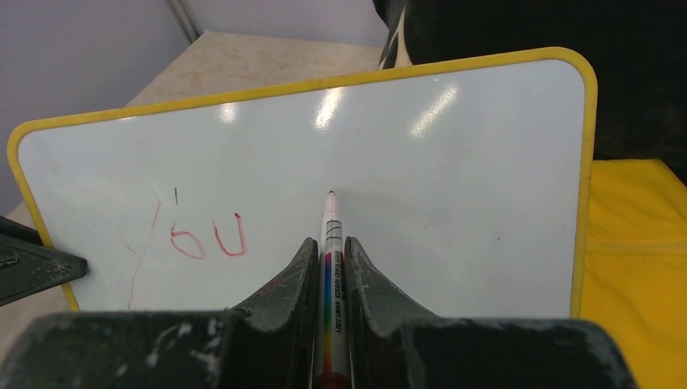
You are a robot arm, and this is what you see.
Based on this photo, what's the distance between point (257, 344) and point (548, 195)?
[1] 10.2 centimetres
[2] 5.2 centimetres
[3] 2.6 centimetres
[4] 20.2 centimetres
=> 4
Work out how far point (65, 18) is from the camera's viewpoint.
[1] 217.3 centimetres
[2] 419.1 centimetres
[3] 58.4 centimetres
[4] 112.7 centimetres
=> 3
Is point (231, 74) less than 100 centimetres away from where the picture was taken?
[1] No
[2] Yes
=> 2
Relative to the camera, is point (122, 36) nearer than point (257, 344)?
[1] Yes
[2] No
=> 2
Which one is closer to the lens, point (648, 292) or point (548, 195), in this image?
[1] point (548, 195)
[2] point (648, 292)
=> 1
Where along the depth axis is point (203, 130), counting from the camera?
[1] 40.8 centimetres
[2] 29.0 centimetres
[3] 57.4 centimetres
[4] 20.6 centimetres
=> 4
